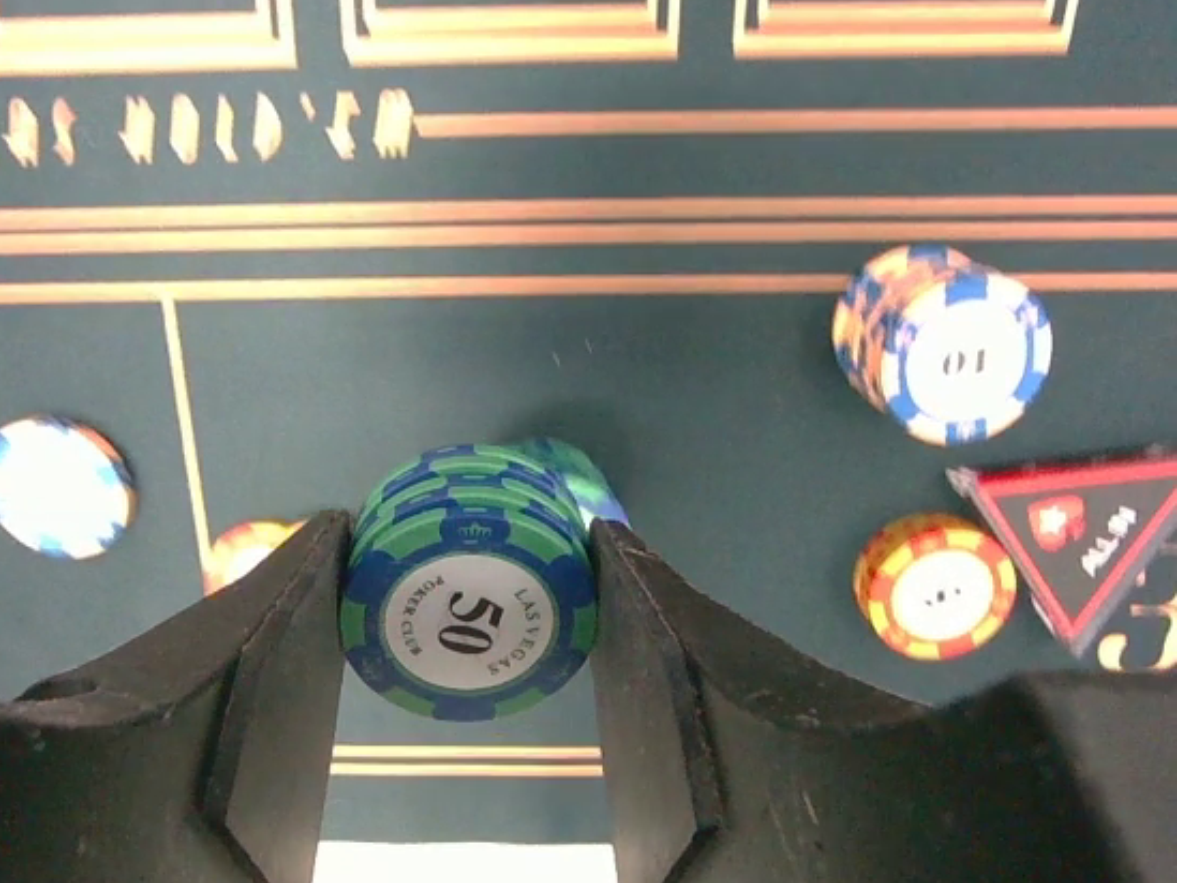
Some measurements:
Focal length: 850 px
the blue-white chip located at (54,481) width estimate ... 4.3 centimeters
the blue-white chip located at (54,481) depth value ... 23.3 centimeters
